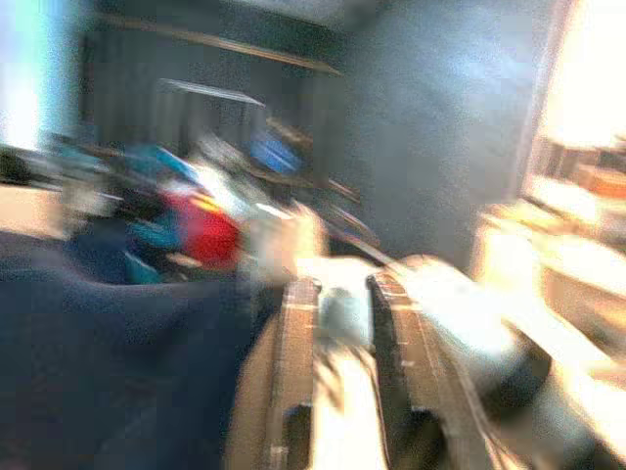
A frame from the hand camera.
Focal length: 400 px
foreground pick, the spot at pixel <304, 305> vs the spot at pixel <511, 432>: spot at pixel <304, 305>
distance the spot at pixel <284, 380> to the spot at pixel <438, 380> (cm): 2.8
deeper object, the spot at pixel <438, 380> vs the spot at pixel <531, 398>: spot at pixel <531, 398>
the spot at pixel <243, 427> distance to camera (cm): 6.5
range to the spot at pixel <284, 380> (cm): 7.0
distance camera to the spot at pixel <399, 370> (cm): 7.3
